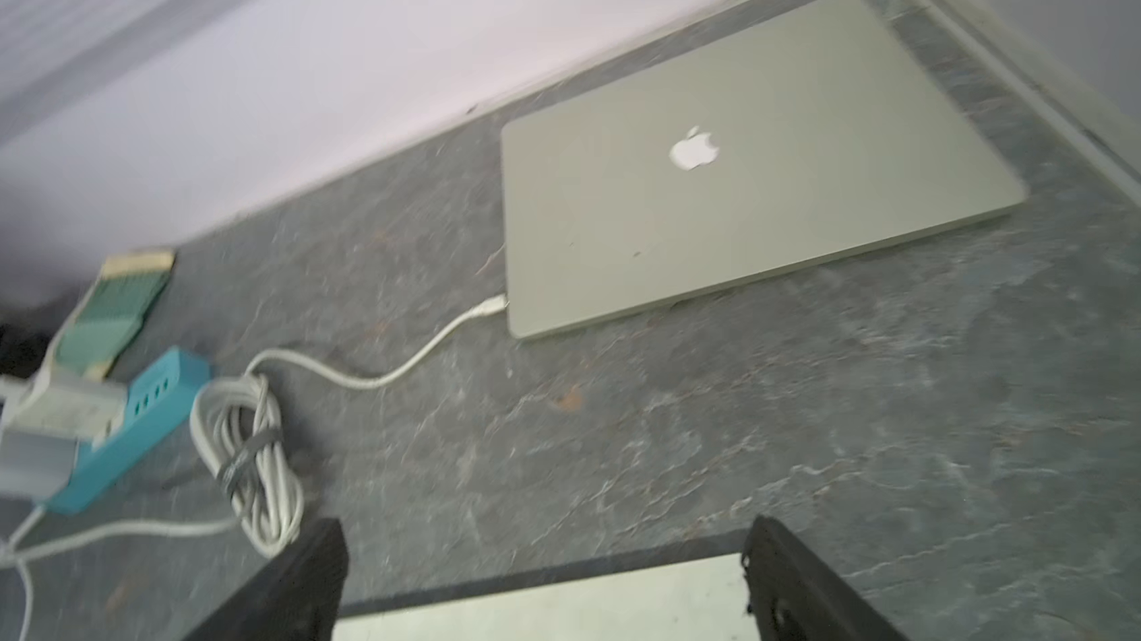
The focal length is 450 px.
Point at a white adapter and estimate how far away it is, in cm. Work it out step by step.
Position in the image: (72, 407)
Edges: (59, 437), (69, 371)
Span in the image = sqrt((69 - 59)^2 + (437 - 371)^2) = 67 px
True span ≈ 5.8 cm
Distance = focal length * true span / span in the image = 450 * 5.8 / 67 = 39.0 cm
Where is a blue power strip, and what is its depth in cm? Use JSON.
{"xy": [162, 392], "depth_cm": 40.9}
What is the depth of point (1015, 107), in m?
0.269
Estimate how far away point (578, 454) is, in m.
0.271
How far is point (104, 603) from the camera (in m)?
0.357
